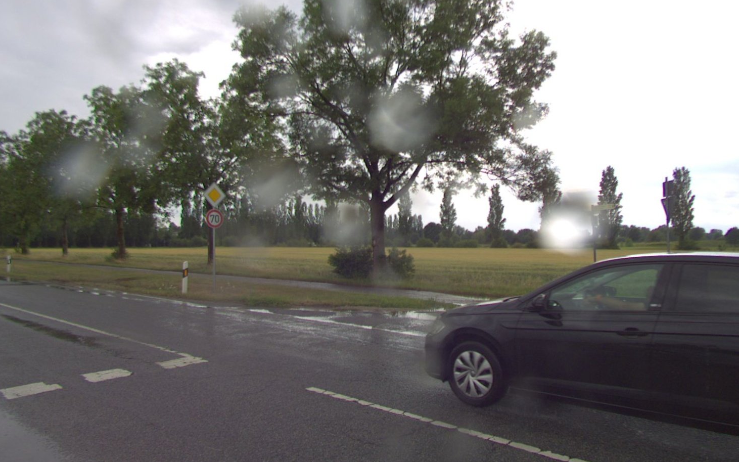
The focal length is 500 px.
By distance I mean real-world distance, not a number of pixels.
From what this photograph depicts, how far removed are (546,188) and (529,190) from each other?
0.58 meters

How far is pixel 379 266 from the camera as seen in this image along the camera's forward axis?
69.5 feet

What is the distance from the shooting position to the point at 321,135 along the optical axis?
2258 cm

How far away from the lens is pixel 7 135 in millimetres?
35524

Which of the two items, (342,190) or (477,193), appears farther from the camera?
(477,193)

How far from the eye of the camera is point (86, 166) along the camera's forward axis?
36305 mm

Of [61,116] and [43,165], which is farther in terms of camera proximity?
[61,116]

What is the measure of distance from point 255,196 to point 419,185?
32.2 ft

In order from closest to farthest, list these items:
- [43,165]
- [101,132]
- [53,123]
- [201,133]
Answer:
[201,133]
[43,165]
[101,132]
[53,123]

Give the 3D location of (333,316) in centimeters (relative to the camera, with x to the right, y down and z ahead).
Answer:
(-78, 186, 1129)

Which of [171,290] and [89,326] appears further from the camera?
[171,290]

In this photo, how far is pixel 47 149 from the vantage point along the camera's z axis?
3555 cm

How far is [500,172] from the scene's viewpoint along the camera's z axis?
1898 cm

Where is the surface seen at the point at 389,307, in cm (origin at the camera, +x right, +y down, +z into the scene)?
(53, 189, 1283)

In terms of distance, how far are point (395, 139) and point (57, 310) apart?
1200cm

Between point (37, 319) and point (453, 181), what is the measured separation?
1968 cm

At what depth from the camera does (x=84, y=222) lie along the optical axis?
50275mm

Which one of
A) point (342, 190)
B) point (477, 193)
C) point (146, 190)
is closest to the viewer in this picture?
point (342, 190)

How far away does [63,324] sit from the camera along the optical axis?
31.7 feet

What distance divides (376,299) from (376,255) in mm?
7968

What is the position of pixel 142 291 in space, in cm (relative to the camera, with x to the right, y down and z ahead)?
(-779, 202, 1765)

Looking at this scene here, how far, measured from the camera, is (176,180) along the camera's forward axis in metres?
26.5

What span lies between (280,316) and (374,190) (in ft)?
32.4
